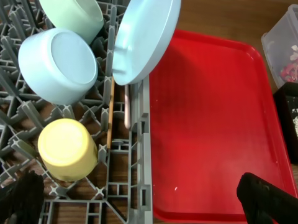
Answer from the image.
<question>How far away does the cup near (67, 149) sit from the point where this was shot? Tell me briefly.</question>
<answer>0.226m.</answer>
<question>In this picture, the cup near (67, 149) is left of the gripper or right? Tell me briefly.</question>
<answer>Hmm, left.</answer>
